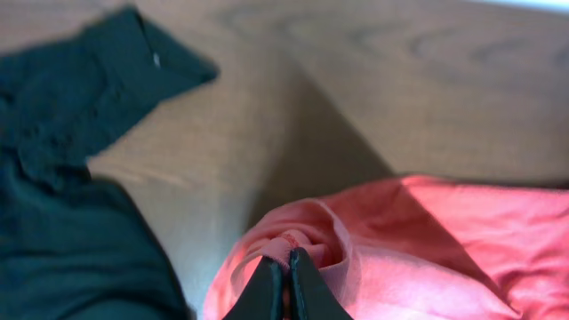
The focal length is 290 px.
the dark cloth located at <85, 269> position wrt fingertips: Left 25.1 cm, then down 20.9 cm, then forward 19.0 cm.
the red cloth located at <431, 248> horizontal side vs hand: Right.
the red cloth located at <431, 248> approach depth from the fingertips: 21.2 cm.
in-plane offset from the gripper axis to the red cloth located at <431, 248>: Right 18.7 cm, then down 19.2 cm.
